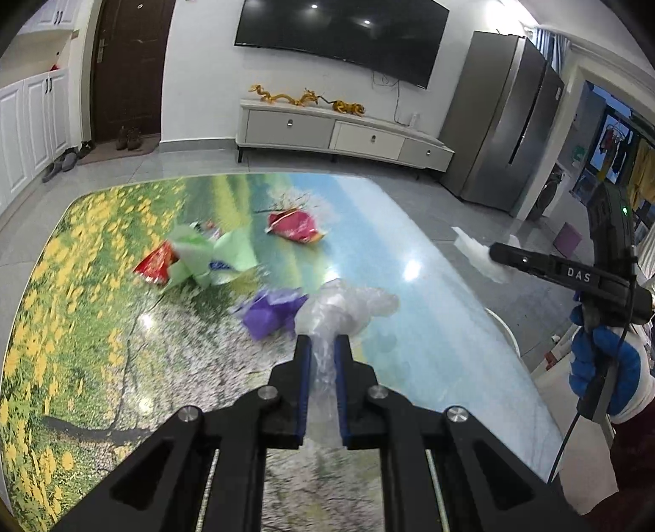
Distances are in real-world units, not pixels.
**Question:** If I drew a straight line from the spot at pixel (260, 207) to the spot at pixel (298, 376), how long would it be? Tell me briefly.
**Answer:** About 30.3cm.

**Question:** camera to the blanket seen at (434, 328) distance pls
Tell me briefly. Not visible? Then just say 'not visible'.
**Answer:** not visible

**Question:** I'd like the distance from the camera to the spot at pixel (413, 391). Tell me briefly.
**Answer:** It's about 19.7cm away.

